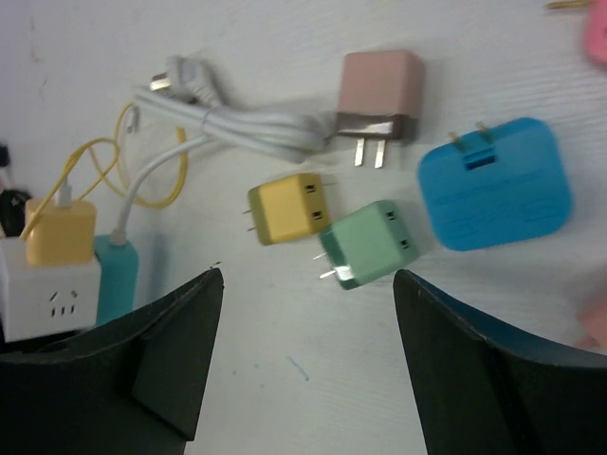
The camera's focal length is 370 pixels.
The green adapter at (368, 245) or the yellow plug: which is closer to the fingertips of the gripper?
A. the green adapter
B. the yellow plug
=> A. the green adapter
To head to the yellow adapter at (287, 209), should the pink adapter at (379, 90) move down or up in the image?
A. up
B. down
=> B. down
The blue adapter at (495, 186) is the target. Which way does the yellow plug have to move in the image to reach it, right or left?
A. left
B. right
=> B. right
